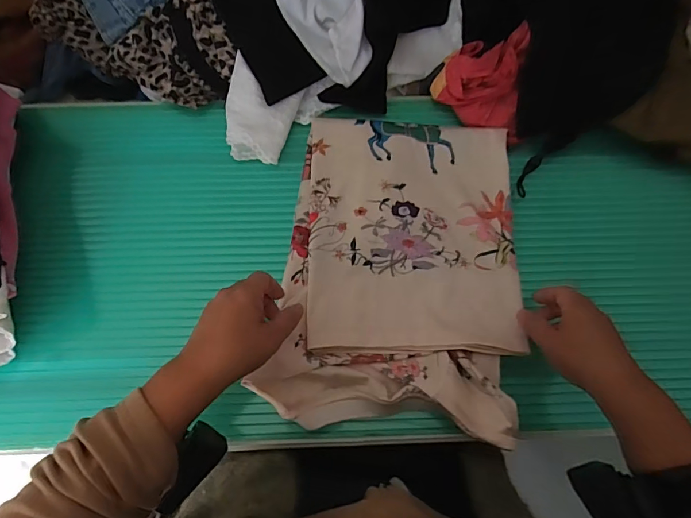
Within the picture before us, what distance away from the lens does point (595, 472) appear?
0.368 metres

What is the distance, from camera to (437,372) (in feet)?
1.491

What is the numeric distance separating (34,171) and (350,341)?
46.9 centimetres

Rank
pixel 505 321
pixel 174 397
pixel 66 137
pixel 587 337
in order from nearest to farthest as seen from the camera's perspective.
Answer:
pixel 174 397 → pixel 587 337 → pixel 505 321 → pixel 66 137

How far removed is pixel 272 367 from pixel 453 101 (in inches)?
15.89

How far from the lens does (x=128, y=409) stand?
0.313 m

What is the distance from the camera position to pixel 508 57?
1.861ft

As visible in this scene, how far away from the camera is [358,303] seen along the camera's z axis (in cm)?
49.1

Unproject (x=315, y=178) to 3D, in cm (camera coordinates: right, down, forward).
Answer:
(-3.7, -9.5, 52.4)

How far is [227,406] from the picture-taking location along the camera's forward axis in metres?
0.505

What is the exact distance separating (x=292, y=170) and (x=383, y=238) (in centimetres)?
14.9

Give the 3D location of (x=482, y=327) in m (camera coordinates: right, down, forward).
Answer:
(0.143, 0.072, 0.483)

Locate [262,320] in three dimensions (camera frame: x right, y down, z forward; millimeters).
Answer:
(-73, 54, 382)

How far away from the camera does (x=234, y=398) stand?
0.514 meters

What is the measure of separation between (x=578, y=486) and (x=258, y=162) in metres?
0.464

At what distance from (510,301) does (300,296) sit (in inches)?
8.94

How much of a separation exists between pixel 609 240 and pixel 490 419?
294mm

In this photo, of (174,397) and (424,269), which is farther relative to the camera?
(424,269)

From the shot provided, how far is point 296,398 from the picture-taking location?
45.1 cm

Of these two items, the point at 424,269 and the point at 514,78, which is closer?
the point at 424,269

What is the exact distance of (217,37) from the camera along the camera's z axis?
1.744 ft

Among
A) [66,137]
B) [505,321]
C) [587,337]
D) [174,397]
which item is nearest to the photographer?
[174,397]
